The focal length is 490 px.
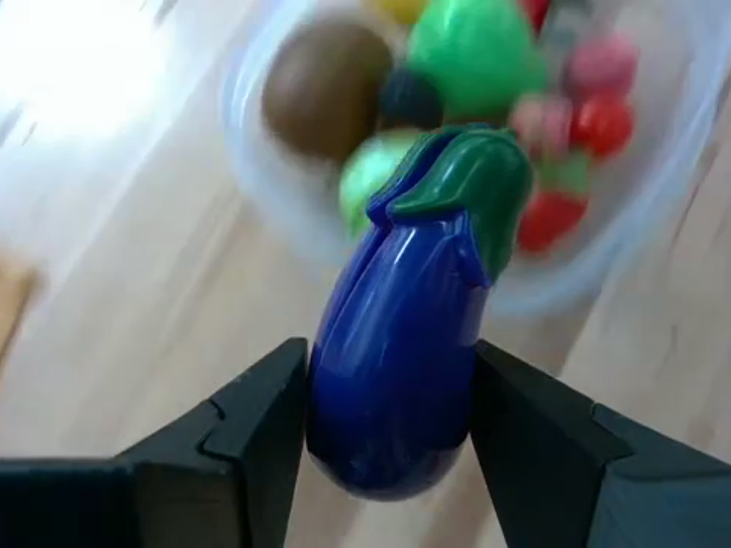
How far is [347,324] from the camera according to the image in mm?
87

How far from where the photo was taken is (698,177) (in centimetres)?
21.2

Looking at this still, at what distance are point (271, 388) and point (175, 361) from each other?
0.547 feet

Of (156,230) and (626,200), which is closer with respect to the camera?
(626,200)

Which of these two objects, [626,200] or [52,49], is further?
[52,49]

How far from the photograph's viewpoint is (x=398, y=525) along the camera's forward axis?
7.62 inches

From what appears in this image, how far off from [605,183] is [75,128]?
0.272m

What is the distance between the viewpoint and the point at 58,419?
22.5cm

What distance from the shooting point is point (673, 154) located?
21.6 centimetres

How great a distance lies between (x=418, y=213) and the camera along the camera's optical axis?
8.3 cm

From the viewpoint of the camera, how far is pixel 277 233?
23.3 centimetres

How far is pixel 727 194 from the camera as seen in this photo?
0.209m

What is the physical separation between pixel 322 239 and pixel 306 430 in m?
0.143

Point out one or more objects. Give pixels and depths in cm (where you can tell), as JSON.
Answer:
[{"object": "purple eggplant", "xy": [399, 366], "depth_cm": 8.4}, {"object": "tupperware", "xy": [258, 143]}]

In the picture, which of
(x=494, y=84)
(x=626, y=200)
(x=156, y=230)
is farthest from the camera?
(x=156, y=230)

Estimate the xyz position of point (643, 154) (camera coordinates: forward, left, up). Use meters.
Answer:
(0.217, -0.120, 0.052)

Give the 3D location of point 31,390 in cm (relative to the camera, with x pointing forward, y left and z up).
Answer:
(23.0, 16.1, -5.6)

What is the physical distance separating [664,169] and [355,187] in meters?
0.135
